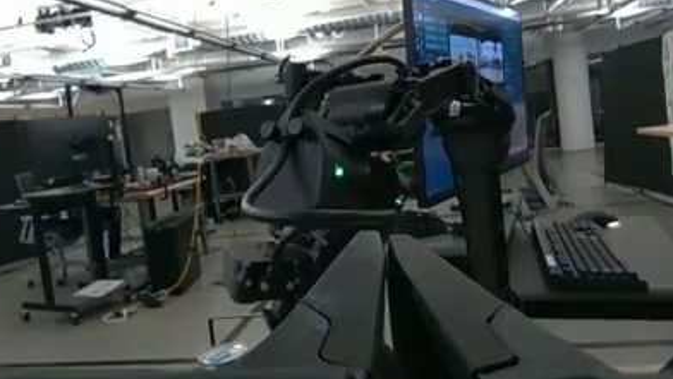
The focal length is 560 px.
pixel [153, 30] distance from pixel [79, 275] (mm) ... 2463
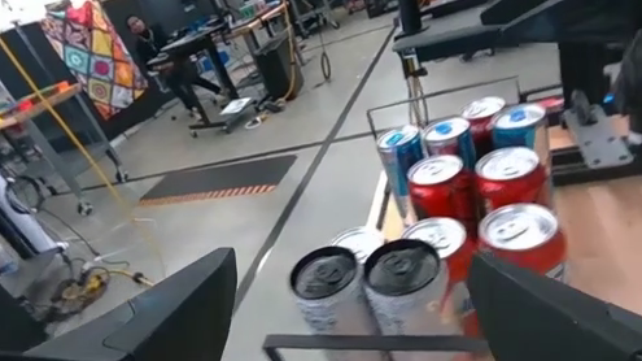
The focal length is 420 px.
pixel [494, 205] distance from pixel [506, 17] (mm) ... 166
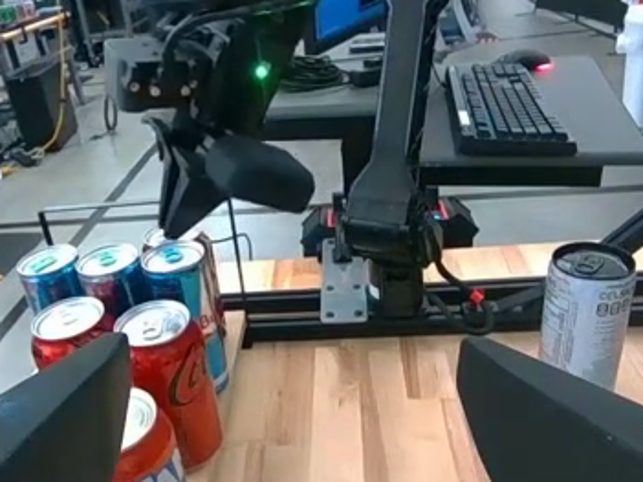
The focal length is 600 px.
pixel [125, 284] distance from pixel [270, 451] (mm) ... 193
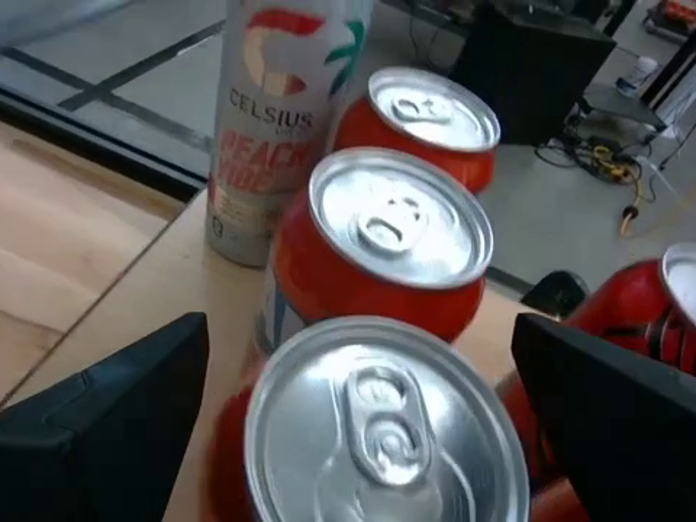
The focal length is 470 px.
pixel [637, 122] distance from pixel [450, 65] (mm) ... 1252
